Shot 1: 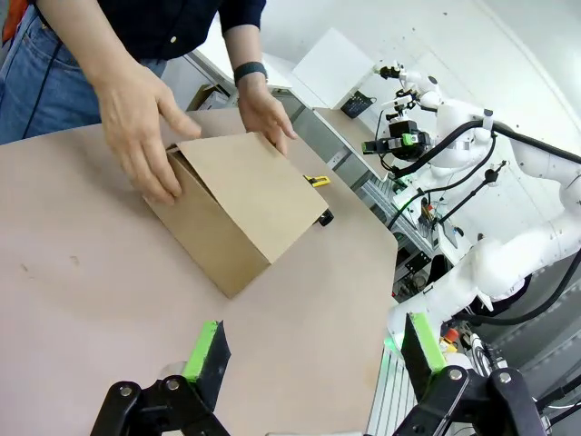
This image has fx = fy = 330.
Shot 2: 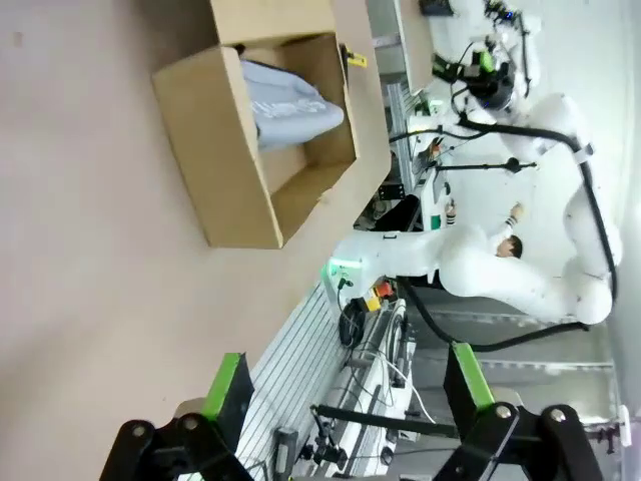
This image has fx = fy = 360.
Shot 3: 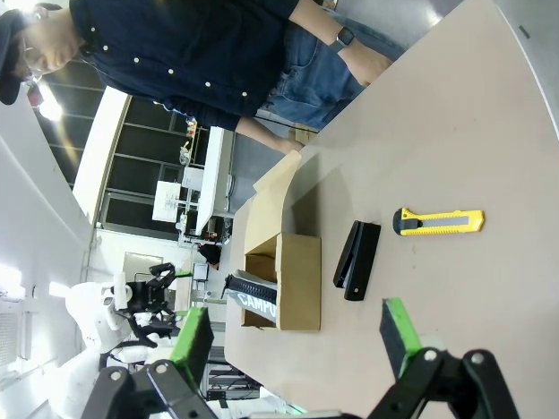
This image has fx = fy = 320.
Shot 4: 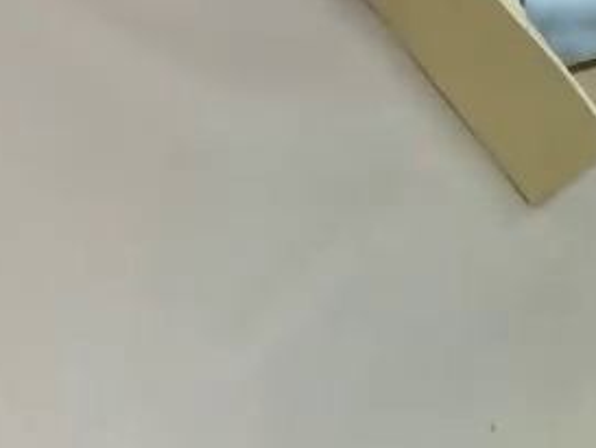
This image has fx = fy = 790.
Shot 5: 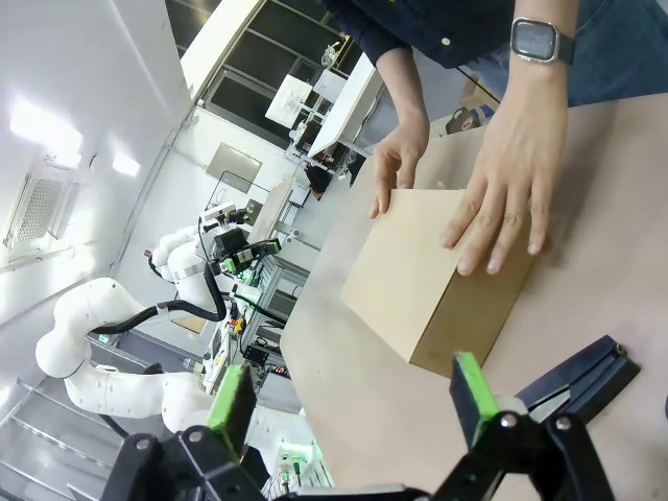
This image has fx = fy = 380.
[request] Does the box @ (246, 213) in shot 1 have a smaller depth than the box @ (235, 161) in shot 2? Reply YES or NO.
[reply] NO
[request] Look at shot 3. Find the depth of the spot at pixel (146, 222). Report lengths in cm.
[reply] 599.5
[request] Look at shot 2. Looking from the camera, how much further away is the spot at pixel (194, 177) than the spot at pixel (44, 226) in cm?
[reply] 11.9
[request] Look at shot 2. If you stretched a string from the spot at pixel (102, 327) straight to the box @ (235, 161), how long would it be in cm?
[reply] 17.5
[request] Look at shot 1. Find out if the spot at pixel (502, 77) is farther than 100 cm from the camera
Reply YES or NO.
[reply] YES
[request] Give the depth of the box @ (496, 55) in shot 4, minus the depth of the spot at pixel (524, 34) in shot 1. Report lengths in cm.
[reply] -175.3
